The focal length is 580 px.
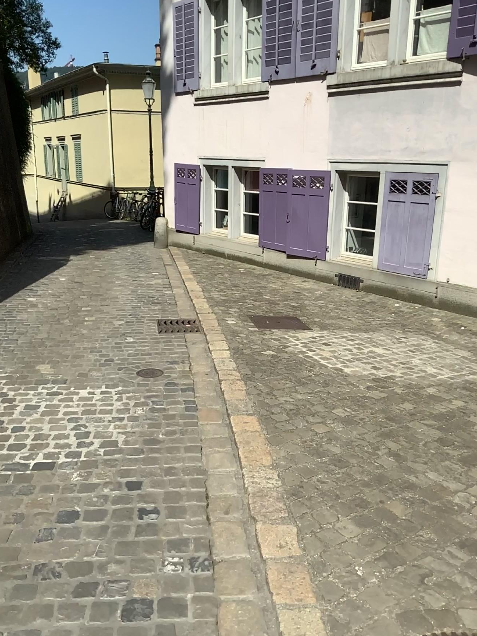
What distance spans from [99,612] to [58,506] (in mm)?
650

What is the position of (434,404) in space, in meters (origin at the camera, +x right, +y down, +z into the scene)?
(1.21, 0.54, 3.62)

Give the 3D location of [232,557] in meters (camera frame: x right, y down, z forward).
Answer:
(-0.02, 0.86, 2.09)

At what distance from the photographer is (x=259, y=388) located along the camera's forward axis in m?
3.68

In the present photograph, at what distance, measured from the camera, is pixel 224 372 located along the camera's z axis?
13.2 ft

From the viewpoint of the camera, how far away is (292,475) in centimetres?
260

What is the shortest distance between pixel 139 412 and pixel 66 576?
1396mm

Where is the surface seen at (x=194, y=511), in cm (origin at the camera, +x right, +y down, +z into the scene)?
(-18, 78, 236)

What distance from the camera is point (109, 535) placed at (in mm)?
2183

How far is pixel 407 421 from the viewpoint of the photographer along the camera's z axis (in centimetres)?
332

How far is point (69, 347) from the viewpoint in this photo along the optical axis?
4629 mm

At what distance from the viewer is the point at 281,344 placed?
4.72 m

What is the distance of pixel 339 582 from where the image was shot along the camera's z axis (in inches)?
76.1

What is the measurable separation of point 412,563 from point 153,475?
3.77 feet

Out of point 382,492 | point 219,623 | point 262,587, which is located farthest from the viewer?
point 382,492

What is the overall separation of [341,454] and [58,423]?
4.94 ft

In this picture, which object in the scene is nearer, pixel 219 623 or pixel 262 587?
pixel 219 623

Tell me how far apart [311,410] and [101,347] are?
2.02 metres

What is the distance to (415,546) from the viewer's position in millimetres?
2168

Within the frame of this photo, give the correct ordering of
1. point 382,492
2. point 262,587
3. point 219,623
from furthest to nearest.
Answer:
point 382,492
point 262,587
point 219,623

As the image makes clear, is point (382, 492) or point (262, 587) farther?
point (382, 492)

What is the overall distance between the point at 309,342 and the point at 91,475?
8.55 feet
